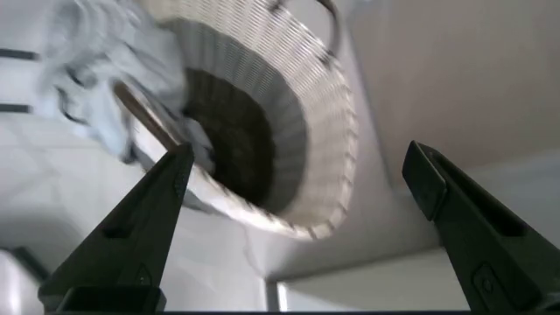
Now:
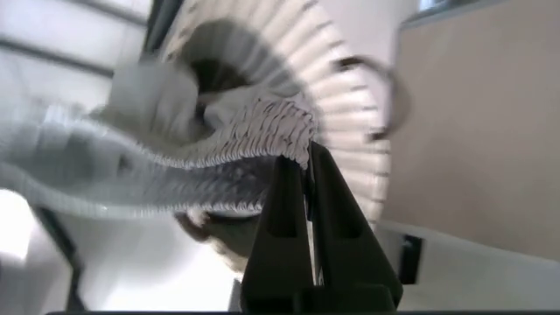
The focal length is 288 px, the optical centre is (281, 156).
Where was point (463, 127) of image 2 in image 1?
[432, 71]
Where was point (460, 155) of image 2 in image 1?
[441, 96]
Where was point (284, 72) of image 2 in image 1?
[238, 48]
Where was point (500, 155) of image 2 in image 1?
[475, 78]
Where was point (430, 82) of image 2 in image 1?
[390, 48]
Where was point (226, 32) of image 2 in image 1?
[179, 31]
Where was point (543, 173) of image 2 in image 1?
[520, 76]
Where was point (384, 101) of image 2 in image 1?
[356, 81]
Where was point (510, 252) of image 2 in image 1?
[525, 161]
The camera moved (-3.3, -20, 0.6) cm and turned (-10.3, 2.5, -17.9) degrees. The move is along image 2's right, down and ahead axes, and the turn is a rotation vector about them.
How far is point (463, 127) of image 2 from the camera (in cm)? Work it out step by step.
Same point in image 1: (432, 71)
Lens distortion: small
Corrected for the turn = (432, 71) rotated by (10.3, -2.5, 17.9) degrees = (452, 67)
Disparity in y = 67 - 127 = -60 px
Pixels from centre = 67 - 156 = -89 px
Depth = (focal length * move down - pixels from centre * move ahead) / disparity = (288 * (-20) - (-89) * 0.6) / (-60) = (-5760 - (-53.4)) / (-60) = -5706.6 / (-60) = 95.1 cm
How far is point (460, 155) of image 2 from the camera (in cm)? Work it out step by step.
Same point in image 1: (441, 96)
Lens distortion: small
Corrected for the turn = (441, 96) rotated by (10.3, -2.5, 17.9) degrees = (450, 95)
Disparity in y = 95 - 155 = -60 px
Pixels from centre = 95 - 156 = -61 px
Depth = (focal length * move down - pixels from centre * move ahead) / disparity = (288 * (-20) - (-61) * 0.6) / (-60) = (-5760 - (-36.6)) / (-60) = -5723.4 / (-60) = 95.4 cm
